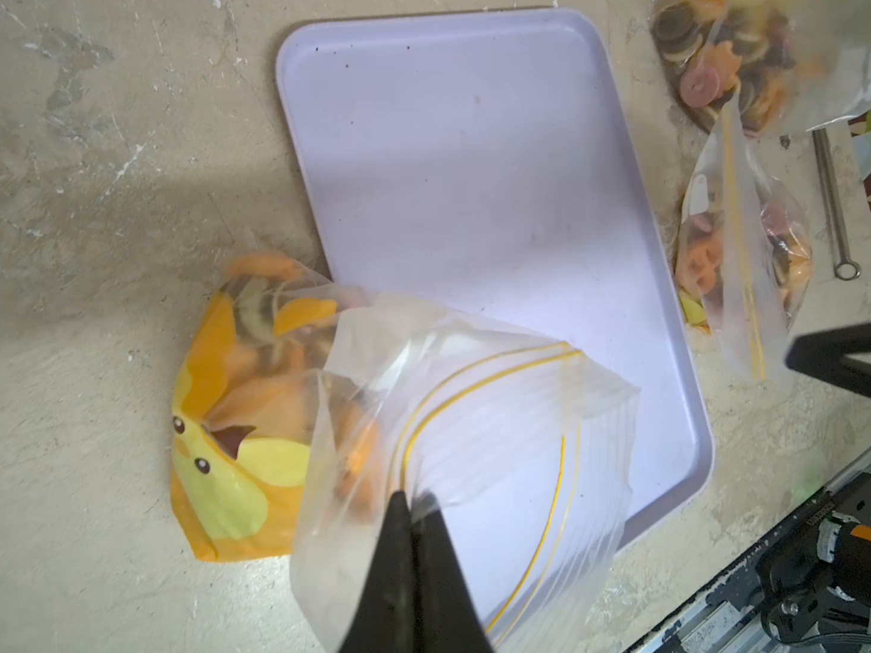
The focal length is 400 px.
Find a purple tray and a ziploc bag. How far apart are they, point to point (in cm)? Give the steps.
Purple tray: at (456, 119), depth ≈ 28.8 cm
Ziploc bag: at (742, 241), depth ≈ 27.9 cm
Gap across the image ≈ 21.5 cm
Depth gap = 28.8 - 27.9 = 0.9 cm
Straight-line distance = √(gap across the image² + depth gap²) = √(21.5² + 0.9²) = 21.5 cm
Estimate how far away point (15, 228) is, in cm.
19.9
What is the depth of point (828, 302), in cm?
43.5
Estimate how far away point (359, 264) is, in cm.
25.4
